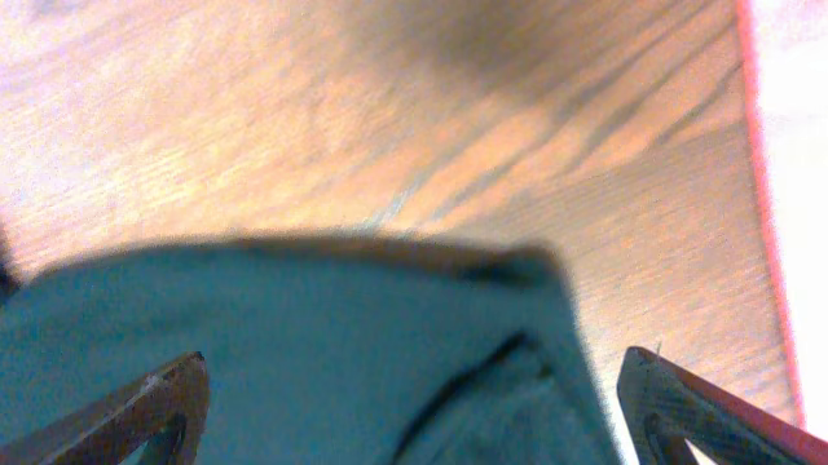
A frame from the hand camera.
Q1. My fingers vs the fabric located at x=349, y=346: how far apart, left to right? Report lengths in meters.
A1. 0.039m to the left

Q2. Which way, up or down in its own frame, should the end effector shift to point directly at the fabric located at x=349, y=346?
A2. Down

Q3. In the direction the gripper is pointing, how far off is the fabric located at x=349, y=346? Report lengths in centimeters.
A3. Approx. 13.7cm

